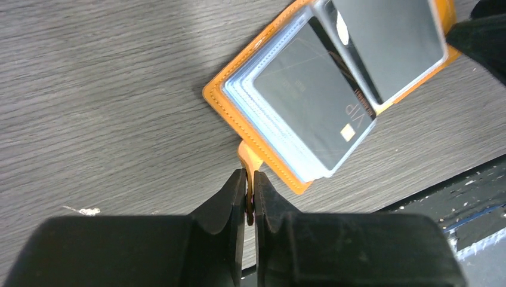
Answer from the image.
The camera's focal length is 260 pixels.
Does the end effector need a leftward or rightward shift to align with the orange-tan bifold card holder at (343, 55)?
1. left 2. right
2
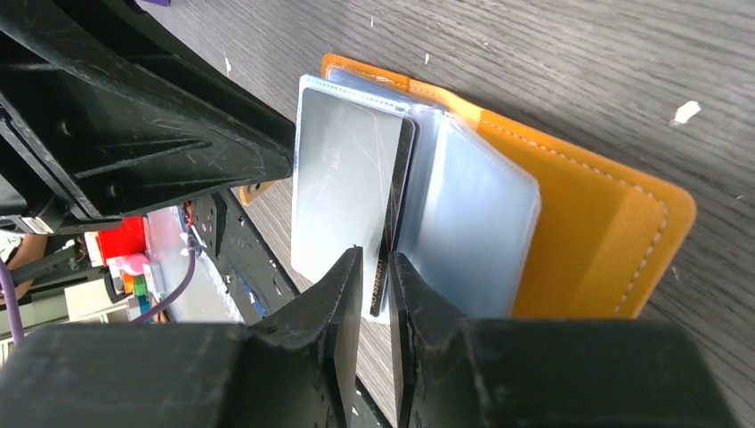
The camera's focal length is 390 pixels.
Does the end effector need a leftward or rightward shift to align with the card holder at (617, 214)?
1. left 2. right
2
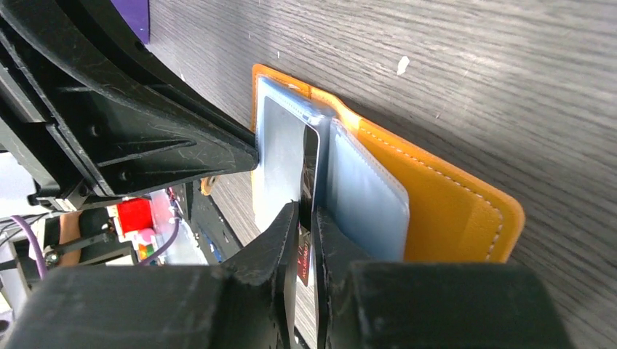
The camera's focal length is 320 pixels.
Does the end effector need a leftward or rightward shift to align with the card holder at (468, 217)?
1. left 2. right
2
